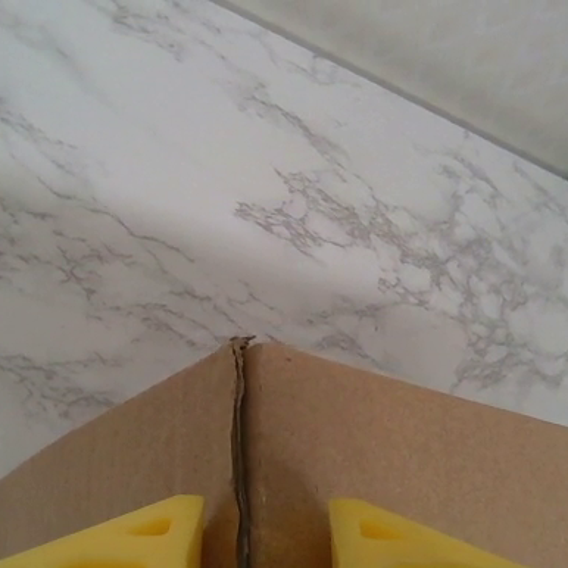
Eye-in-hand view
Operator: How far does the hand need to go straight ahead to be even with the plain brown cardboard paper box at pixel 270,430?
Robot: 9 mm along the approach axis.
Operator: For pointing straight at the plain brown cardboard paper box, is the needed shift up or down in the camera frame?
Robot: Up in the wrist-cam view.
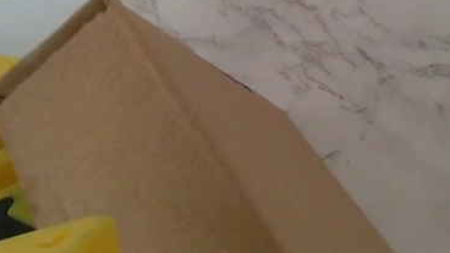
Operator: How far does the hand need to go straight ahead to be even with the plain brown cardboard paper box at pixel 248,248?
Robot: 13 mm along the approach axis.
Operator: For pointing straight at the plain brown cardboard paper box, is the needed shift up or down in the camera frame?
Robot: Down in the wrist-cam view.
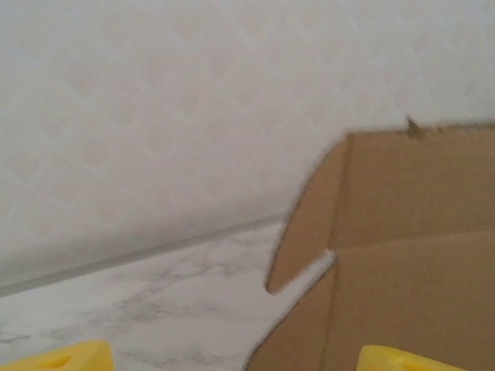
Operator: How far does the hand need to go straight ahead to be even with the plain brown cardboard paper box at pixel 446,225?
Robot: 80 mm along the approach axis.
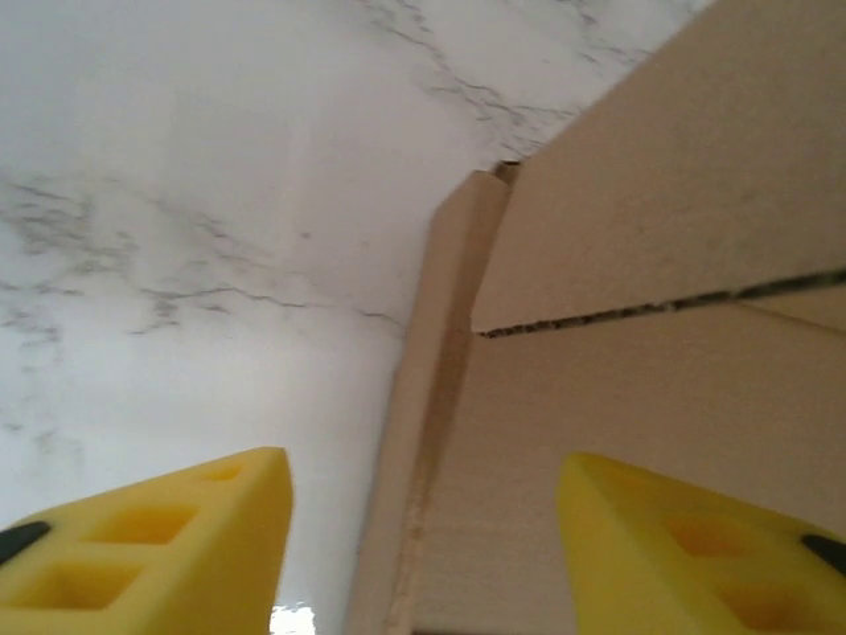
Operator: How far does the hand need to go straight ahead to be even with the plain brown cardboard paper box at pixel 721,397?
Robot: 82 mm along the approach axis.
